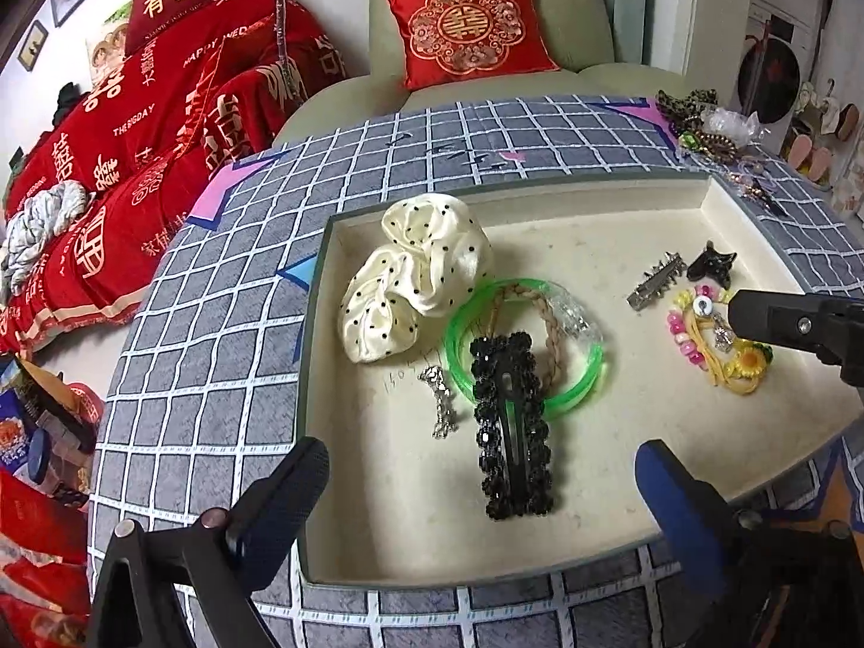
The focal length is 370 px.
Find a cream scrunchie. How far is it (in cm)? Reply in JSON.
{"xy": [431, 262], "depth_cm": 15.7}
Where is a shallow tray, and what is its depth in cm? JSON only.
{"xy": [401, 512], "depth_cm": 14.5}
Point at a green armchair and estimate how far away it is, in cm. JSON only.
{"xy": [361, 96], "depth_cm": 65.1}
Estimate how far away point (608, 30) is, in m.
0.833
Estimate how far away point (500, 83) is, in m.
0.733
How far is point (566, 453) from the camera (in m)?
0.155
